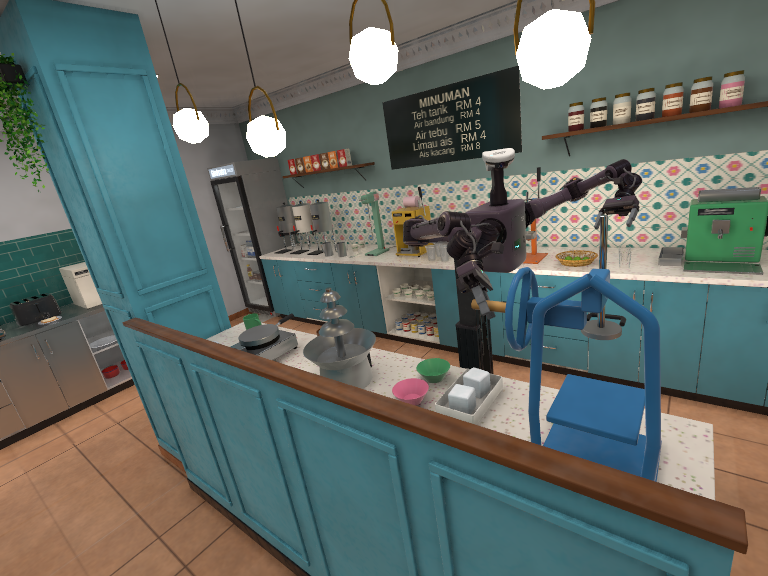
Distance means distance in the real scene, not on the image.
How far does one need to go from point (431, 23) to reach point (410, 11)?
1.235ft

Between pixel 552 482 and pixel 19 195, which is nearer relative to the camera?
pixel 552 482

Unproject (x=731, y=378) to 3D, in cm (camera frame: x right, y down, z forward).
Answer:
(201.0, 52.4, 224.6)

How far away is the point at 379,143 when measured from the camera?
3867mm

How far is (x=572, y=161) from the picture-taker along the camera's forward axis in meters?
2.899

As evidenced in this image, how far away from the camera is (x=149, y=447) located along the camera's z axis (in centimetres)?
285.2

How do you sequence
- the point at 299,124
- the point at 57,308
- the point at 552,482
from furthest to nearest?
the point at 299,124
the point at 57,308
the point at 552,482

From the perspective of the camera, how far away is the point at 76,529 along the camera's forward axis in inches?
87.71

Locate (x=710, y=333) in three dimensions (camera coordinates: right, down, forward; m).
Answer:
(1.878, 0.262, 2.233)

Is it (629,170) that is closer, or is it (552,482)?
(552,482)

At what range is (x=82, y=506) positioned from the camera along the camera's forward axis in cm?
239.2

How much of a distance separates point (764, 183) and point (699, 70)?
782 millimetres

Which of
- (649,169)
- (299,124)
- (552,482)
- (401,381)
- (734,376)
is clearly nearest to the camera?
(552,482)

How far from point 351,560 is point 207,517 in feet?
3.925

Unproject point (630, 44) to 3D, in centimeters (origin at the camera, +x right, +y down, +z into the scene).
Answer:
(157.4, -155.5, 247.9)

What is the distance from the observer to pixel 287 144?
465.3 cm

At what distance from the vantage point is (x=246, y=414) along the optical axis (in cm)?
152.5

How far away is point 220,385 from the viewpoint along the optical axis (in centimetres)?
158.4

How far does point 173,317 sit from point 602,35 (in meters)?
3.239

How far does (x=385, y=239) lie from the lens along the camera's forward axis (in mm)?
4237

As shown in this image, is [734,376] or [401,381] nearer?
[401,381]

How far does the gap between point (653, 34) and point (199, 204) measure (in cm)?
460.2

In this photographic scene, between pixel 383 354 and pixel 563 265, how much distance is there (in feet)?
5.196
